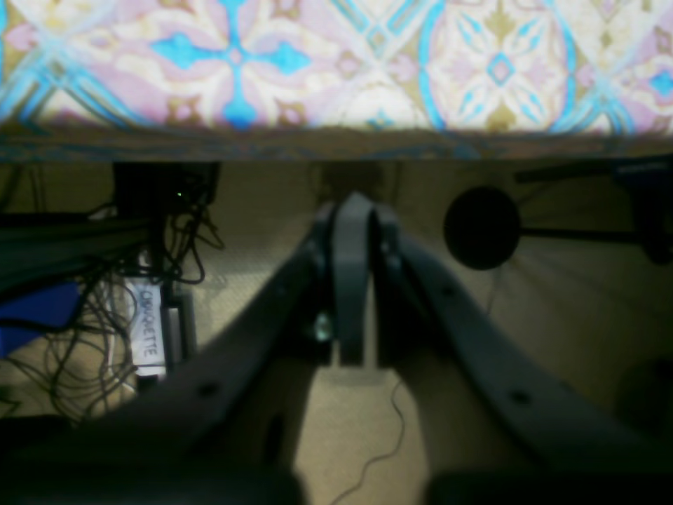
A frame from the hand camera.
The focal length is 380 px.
Query: Looking at this photo, what's the depth of the power strip near column 146, row 330 (cm)? Roughly is fine. Just the number.
Result: 83
Query: Looking at this photo, what's the depth of pixel column 105, row 82 (cm)? Roughly is fine. Just the number.
Result: 15
Query: If I'm looking through this camera, how far away is pixel column 268, row 129 (cm)? Roughly is fine. Just the number.
Result: 17
Query: closest to cam between pixel column 71, row 121 and the round dark disc near column 482, row 228?
Result: pixel column 71, row 121
Query: Please tell me the depth of pixel column 49, row 324 as seen from the camera. Answer in cm. Roughly is fine. Just the number.
Result: 37
